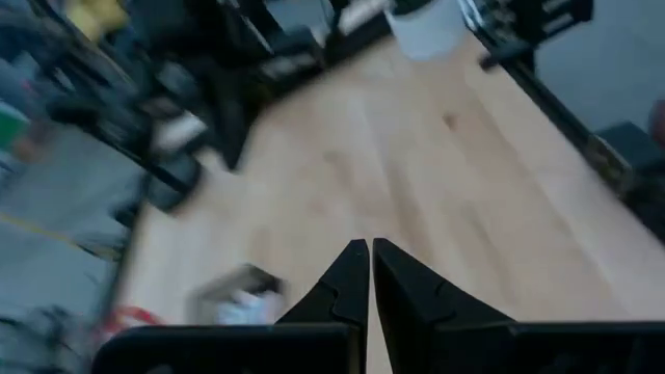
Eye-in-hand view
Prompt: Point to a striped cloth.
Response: I can't answer that: there isn't a striped cloth in the photo.

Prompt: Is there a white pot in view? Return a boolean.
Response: True

